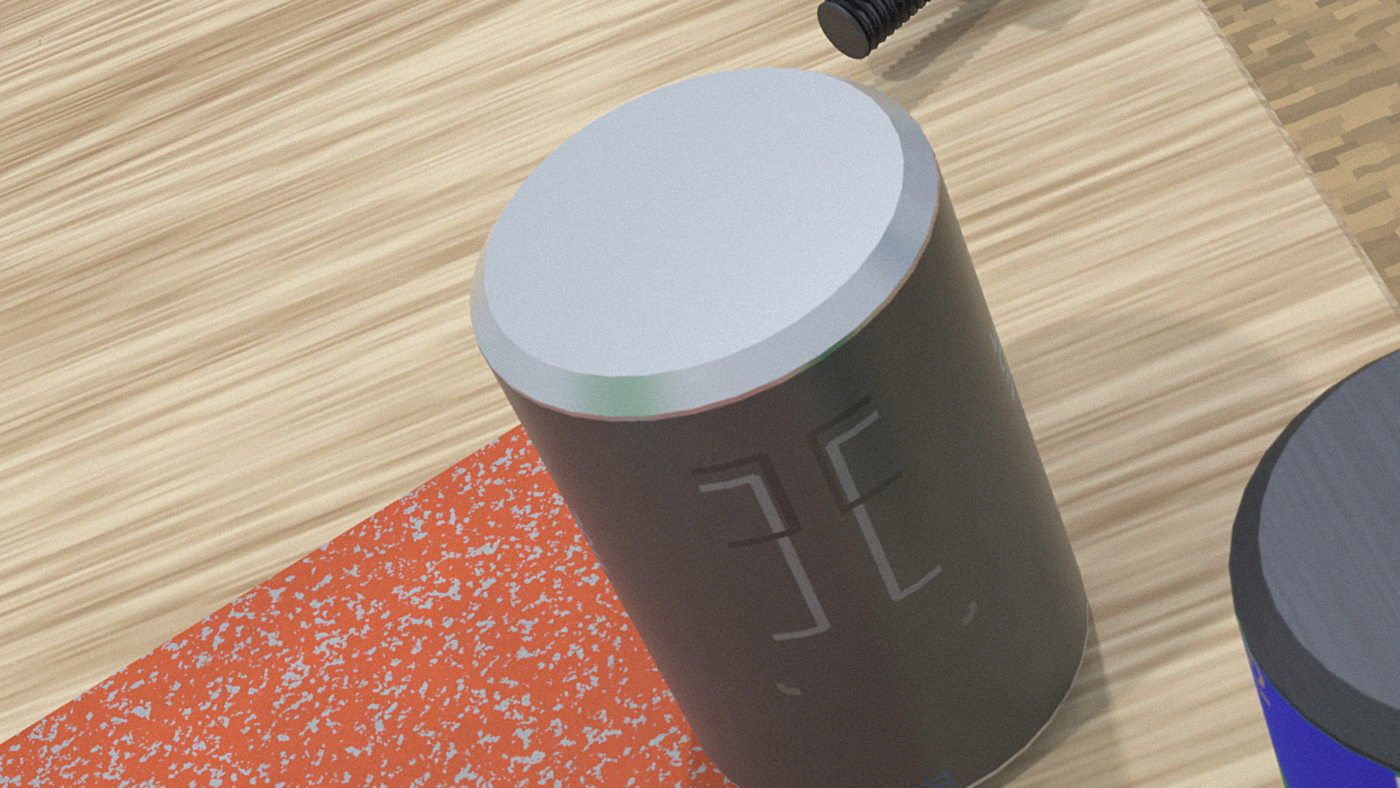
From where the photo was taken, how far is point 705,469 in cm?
34.6

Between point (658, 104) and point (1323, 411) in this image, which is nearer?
point (1323, 411)

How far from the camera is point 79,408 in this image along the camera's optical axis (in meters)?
0.565

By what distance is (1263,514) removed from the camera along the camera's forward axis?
27.1 cm

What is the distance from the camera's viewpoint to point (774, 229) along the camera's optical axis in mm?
352

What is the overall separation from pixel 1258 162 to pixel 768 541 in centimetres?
18.3

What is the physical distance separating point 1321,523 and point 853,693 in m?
0.127

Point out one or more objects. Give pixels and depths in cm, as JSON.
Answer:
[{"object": "can", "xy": [789, 430], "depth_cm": 34.3}]

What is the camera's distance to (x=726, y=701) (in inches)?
15.43

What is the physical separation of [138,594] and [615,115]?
188 millimetres

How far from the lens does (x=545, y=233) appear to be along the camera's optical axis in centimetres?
36.9

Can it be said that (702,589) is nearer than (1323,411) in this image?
No

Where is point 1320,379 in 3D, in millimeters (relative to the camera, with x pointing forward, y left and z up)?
(446, -114, 3)

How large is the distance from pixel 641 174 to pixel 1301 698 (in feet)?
0.494

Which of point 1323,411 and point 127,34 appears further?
point 127,34

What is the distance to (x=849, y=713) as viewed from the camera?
386 mm

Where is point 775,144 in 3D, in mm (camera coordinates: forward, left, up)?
(366, -11, 38)

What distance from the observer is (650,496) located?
0.354 m
